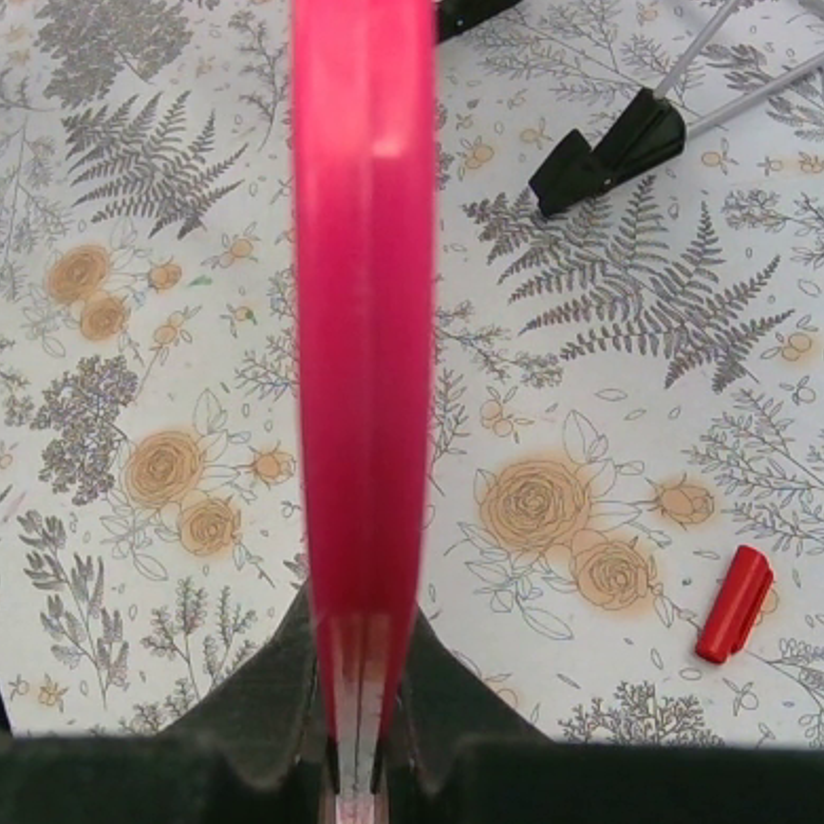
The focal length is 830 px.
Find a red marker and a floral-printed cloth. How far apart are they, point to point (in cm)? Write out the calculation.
Red marker: pixel (736, 607), depth ≈ 28.5 cm
Floral-printed cloth: pixel (774, 347), depth ≈ 33.0 cm
Gap across the image ≈ 10.4 cm
Depth gap = 33.0 - 28.5 = 4.5 cm
Straight-line distance = sqrt(gap across the image^2 + depth gap^2) = sqrt(10.4^2 + 4.5^2) = 11.3 cm
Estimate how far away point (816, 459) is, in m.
0.307
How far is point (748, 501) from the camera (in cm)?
30.7
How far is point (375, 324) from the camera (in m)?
0.055
